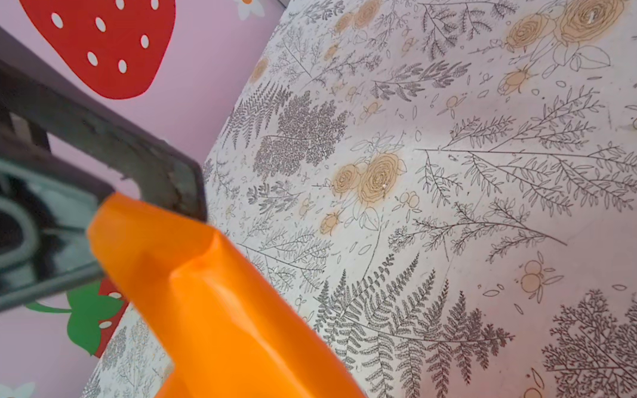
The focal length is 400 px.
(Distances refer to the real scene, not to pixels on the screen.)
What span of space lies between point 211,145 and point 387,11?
372 mm

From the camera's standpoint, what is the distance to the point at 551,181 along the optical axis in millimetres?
204

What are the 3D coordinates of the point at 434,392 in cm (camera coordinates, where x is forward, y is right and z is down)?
(20.1, 6.3, 9.8)

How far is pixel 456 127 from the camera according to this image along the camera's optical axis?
27.8 centimetres

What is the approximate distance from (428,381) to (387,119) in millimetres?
209

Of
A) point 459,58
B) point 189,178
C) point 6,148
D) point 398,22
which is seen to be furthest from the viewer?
point 398,22

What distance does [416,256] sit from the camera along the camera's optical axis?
253 millimetres

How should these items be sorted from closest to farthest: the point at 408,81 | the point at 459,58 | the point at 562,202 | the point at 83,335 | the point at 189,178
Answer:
the point at 189,178, the point at 562,202, the point at 459,58, the point at 408,81, the point at 83,335

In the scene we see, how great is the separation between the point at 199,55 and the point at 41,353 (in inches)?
17.93

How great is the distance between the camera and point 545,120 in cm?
22.4

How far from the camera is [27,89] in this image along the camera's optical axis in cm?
10.6

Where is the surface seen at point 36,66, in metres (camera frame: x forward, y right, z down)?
(0.112, -0.063, -0.028)

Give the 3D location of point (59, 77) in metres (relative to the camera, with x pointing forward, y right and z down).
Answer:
(0.111, -0.058, -0.025)

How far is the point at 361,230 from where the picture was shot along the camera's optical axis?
30.6 centimetres

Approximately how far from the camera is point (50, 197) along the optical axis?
75 mm

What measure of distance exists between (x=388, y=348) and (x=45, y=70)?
0.655 feet

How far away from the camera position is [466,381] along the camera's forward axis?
0.624 feet

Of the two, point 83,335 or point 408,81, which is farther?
point 83,335

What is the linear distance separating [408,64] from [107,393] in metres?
0.501

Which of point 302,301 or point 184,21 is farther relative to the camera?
point 184,21

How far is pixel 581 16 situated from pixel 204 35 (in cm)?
55.6

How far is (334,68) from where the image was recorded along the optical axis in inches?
17.95

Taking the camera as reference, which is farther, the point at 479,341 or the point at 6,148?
the point at 479,341
